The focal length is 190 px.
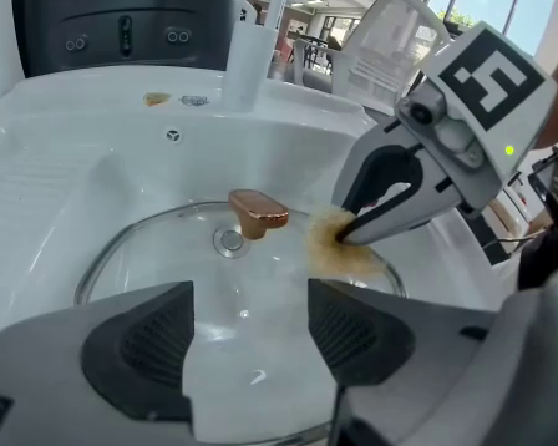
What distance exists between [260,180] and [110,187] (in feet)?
0.784

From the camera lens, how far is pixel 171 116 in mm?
191

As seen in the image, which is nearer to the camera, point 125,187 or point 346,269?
point 346,269

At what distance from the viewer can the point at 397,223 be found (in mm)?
140

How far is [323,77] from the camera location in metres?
0.661

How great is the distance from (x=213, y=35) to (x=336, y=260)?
0.515 meters

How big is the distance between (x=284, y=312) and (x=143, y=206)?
0.899 feet

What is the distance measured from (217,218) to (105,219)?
0.581 feet

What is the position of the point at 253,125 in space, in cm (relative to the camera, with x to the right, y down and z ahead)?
(-3.3, -13.7, 23.6)

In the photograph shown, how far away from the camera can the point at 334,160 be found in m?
0.319

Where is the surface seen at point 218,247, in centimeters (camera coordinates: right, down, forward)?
(-9.7, 4.2, 29.5)

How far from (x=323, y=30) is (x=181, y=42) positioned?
6.182 meters

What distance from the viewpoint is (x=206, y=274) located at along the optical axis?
0.266m

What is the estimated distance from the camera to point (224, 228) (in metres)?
0.315

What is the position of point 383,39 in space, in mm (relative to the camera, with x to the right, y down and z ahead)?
(432, -659, 464)

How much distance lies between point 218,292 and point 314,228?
0.606ft

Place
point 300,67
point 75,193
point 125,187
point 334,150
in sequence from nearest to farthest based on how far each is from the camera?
point 75,193 → point 125,187 → point 334,150 → point 300,67

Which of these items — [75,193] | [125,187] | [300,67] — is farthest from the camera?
[300,67]

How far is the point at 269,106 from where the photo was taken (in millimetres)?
258

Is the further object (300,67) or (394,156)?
(300,67)

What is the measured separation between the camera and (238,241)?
12.41 inches

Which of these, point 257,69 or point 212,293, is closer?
point 257,69

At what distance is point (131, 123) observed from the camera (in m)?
0.176
